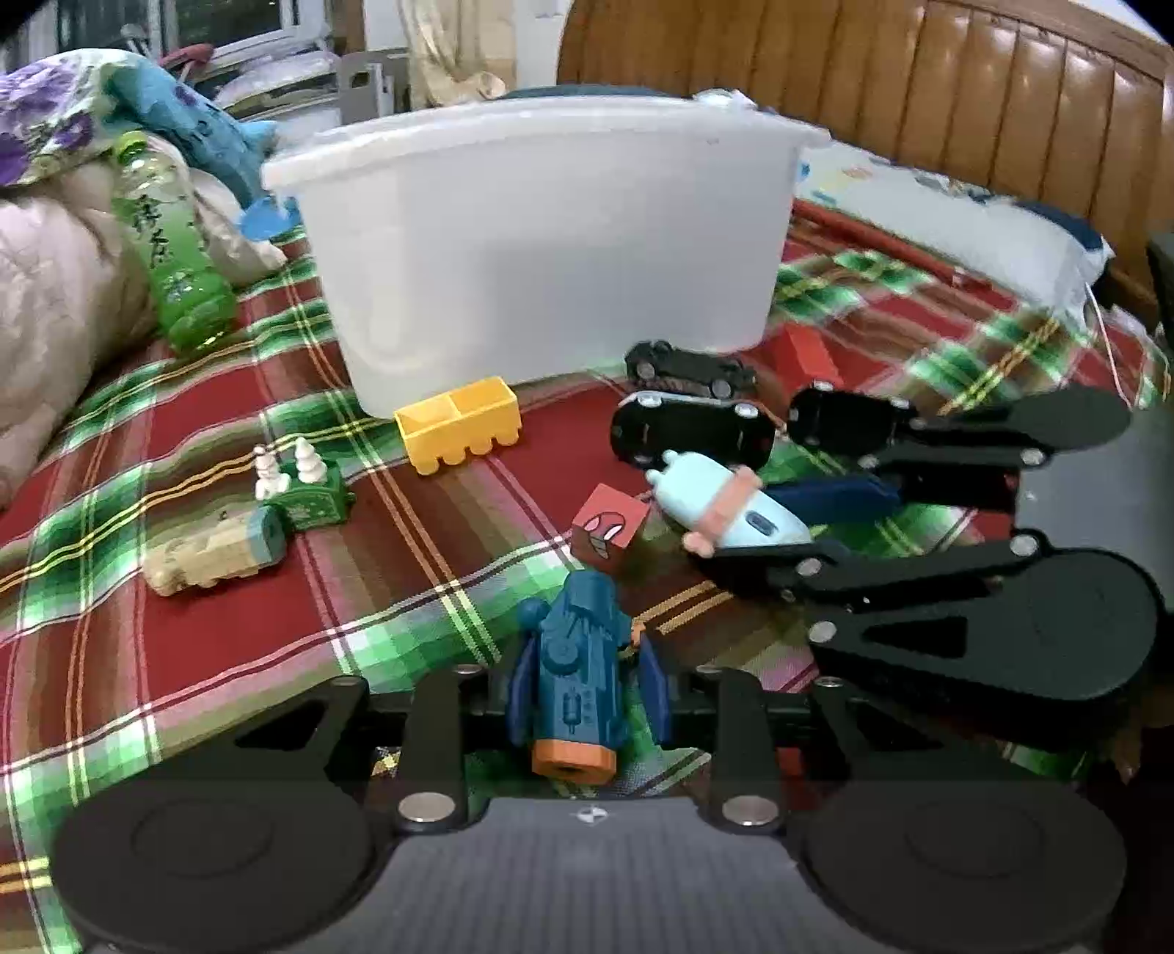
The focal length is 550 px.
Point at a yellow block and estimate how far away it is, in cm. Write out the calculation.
Location: (459, 424)
Edge pixels: (403, 445), (519, 404)
Size in the image = √((519 − 403)² + (445 − 404)²) = 123 px
Physical size ≈ 5.0 cm
Distance = focal length × physical size / size in the image = 550 × 5.0 / 123 = 22.4 cm
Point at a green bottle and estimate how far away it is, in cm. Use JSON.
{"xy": [172, 250], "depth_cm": 28.1}
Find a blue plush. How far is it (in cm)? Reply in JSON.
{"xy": [198, 133], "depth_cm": 33.4}
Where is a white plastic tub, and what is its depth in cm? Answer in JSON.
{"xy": [544, 243], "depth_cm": 21.5}
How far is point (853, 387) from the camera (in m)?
0.265
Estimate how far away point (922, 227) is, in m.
0.497
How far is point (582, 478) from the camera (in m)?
0.216
